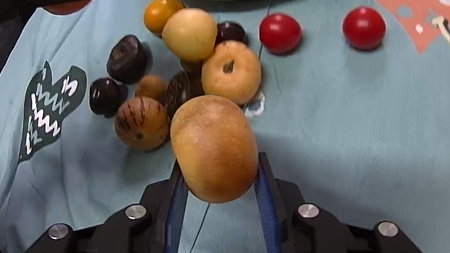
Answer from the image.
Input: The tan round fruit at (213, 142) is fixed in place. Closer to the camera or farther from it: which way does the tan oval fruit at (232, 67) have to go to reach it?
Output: closer
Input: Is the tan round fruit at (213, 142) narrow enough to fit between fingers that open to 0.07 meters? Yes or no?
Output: yes
